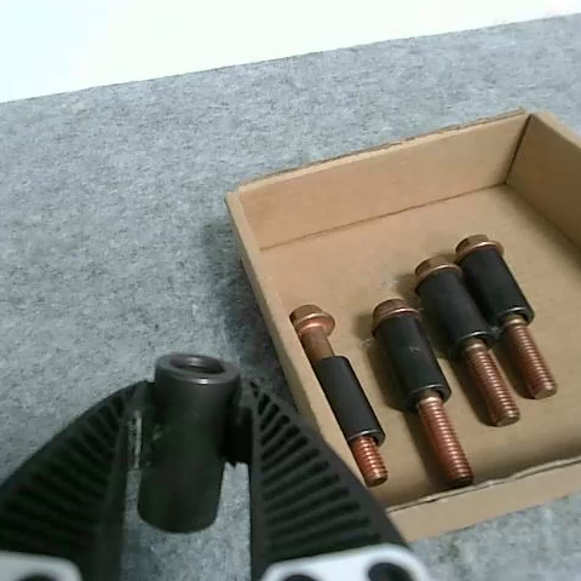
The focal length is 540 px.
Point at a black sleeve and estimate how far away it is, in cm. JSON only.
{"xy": [185, 453], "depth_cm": 11.9}
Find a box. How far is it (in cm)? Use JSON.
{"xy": [387, 200], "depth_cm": 26.7}
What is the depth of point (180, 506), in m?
0.12
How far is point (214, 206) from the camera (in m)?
0.30
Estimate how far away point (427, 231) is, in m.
0.26
